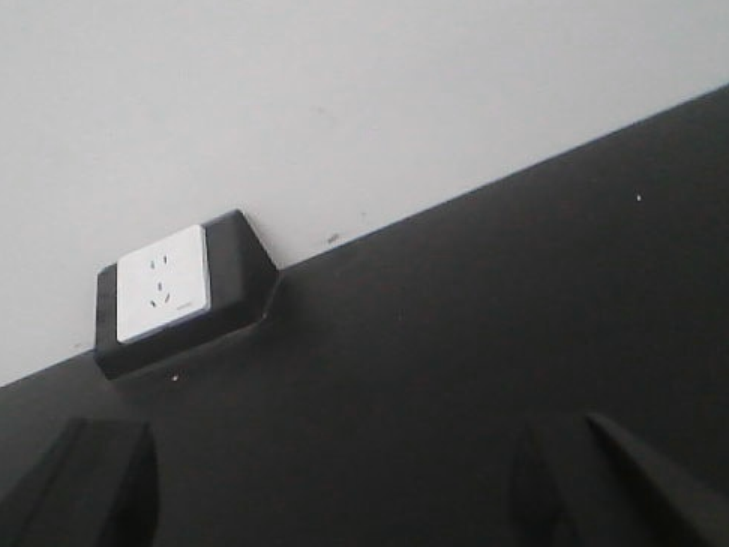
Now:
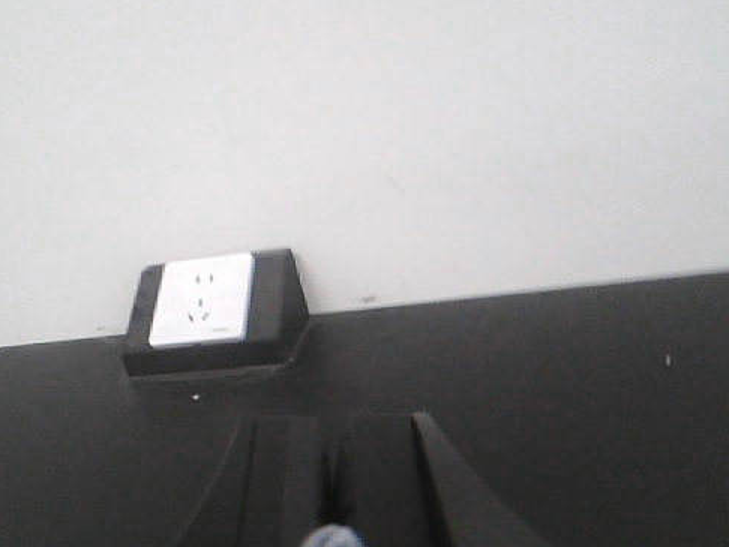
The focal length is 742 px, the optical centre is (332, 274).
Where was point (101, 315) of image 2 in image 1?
[73, 330]
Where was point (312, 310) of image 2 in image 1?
[280, 265]
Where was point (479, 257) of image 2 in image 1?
[429, 162]
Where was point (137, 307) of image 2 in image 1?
[100, 310]
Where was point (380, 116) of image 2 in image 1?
[286, 42]
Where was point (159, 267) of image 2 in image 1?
[114, 265]
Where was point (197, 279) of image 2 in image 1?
[151, 265]
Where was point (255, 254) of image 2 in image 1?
[204, 223]
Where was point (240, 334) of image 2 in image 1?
[205, 305]
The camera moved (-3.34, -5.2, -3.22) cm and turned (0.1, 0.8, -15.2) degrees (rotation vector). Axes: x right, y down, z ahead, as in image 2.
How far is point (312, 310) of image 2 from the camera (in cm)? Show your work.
Match in image 1: (280, 265)
Lens distortion: small
With the camera's turn undone = (280, 265) rotated by (-0.1, -0.8, 15.2) degrees = (274, 252)
Parallax in y = 252 - 310 = -58 px
Pixels from centre = 252 - 274 = -22 px
Depth = (focal length * move down - pixels from centre * move ahead) / parallax = (742 * (-5.2) - (-22) * (-3.22)) / (-58) = (-3858.4 - 70.84) / (-58) = -3929.24 / (-58) = 67.7 cm
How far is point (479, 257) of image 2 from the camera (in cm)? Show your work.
Match in image 1: (429, 162)
Lens distortion: small
With the camera's turn undone = (429, 162) rotated by (-0.1, -0.8, 15.2) degrees = (444, 191)
Parallax in y = 191 - 257 = -66 px
Pixels from centre = 191 - 274 = -83 px
Depth = (focal length * move down - pixels from centre * move ahead) / parallax = (742 * (-5.2) - (-83) * (-3.22)) / (-66) = (-3858.4 - 267.26) / (-66) = -4125.66 / (-66) = 62.5 cm
